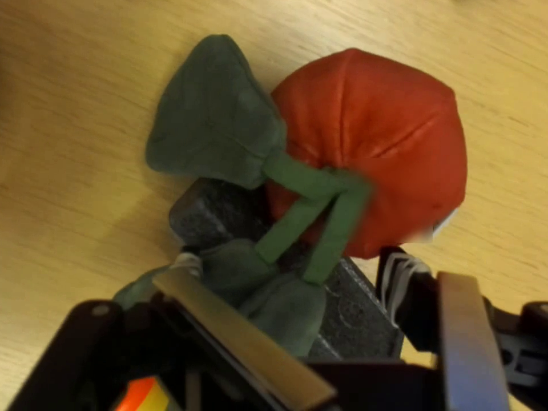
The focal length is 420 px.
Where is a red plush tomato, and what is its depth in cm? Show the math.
Location: (378, 125)
Endpoints: (335, 54), (426, 229)
Span in pixels = √((426 − 335)² + (229 − 54)²) = 197 px
True span ≈ 6.7 cm
Depth = focal length × true span / span in pixels = 420 × 6.7 / 197 = 14.3 cm
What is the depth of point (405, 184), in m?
0.135
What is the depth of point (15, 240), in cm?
21.3
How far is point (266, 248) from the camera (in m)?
0.139
